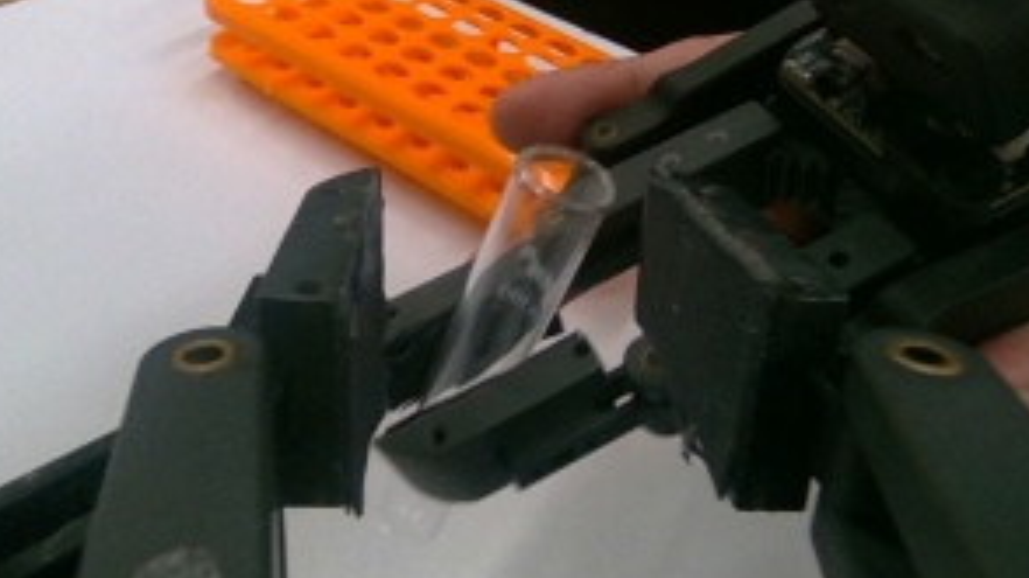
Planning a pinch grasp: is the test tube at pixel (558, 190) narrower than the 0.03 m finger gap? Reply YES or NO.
YES.
